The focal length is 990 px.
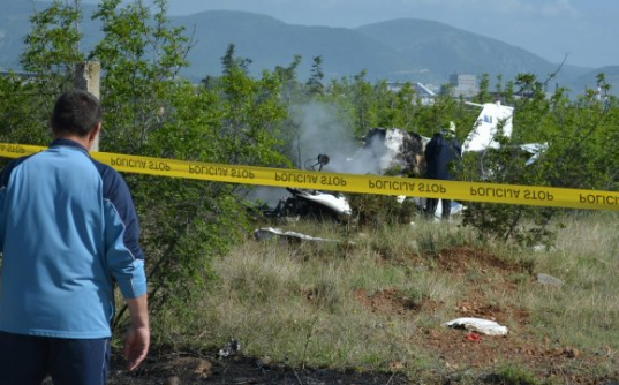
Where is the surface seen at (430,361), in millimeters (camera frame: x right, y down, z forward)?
(953, 1330, 7803)

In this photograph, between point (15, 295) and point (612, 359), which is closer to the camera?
point (15, 295)

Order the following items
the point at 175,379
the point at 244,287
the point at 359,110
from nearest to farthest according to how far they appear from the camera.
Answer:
the point at 175,379
the point at 244,287
the point at 359,110

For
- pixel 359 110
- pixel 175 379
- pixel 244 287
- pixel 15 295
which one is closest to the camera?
pixel 15 295

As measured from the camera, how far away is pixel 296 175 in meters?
7.69

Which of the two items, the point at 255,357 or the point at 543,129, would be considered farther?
the point at 543,129

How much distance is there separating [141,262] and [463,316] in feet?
19.8

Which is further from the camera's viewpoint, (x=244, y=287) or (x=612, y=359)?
(x=244, y=287)

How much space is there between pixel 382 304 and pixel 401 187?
283 cm

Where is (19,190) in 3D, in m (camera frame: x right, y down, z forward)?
(-1.19, -0.01, 4.10)

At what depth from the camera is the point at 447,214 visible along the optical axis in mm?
15180

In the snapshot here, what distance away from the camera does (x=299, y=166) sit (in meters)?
18.8

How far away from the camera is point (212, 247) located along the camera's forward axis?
25.9ft

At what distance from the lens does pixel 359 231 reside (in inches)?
550

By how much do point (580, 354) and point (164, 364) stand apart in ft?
11.6

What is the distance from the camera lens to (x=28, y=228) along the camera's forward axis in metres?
4.08

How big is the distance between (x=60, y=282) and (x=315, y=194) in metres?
11.3

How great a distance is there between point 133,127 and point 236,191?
1017mm

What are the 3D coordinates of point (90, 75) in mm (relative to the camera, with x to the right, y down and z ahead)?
(-1707, -912, 7760)

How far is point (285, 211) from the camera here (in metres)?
15.9

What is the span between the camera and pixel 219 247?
25.9 feet

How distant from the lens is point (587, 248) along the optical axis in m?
13.0

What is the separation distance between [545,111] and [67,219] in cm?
1258
